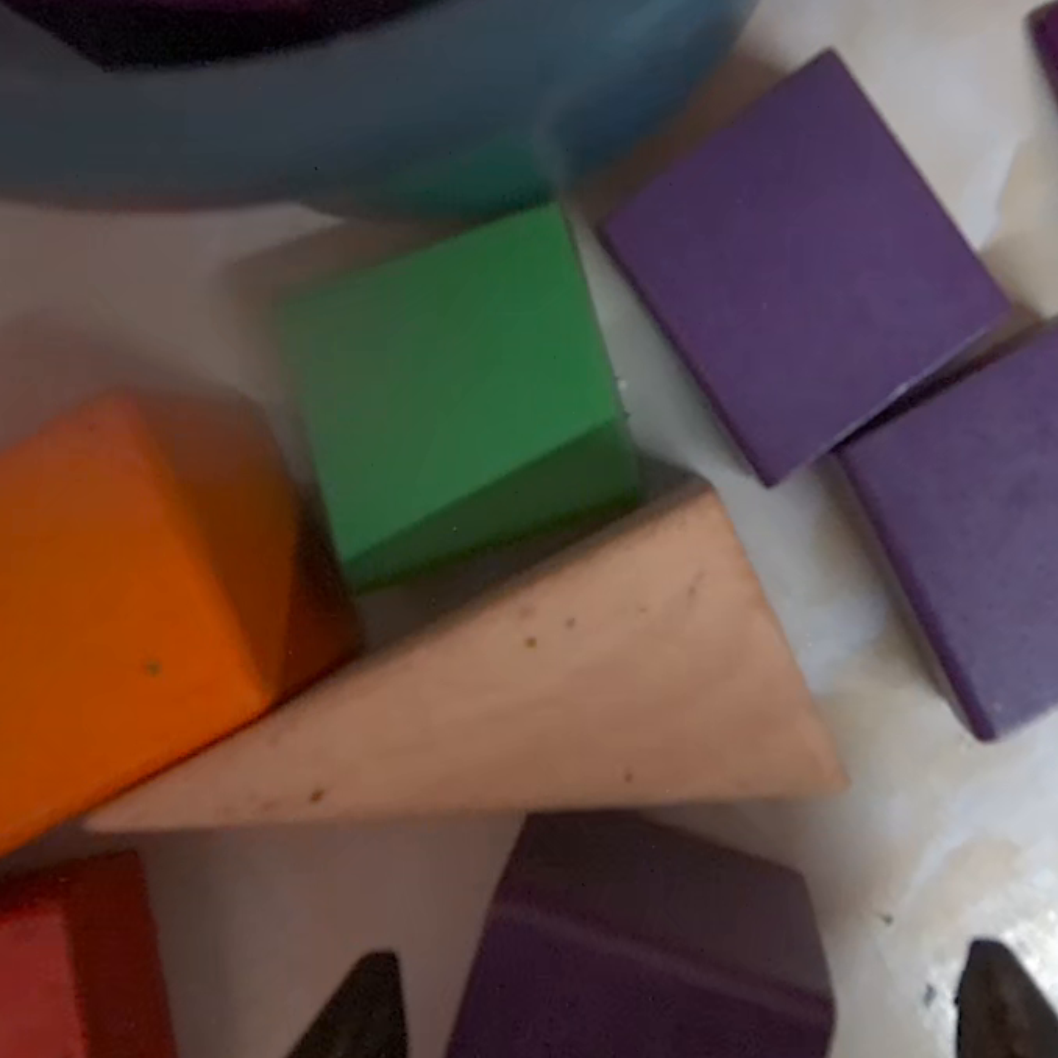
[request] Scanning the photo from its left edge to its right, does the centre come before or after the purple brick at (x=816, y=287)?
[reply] before
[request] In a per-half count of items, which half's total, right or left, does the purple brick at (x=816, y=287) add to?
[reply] right
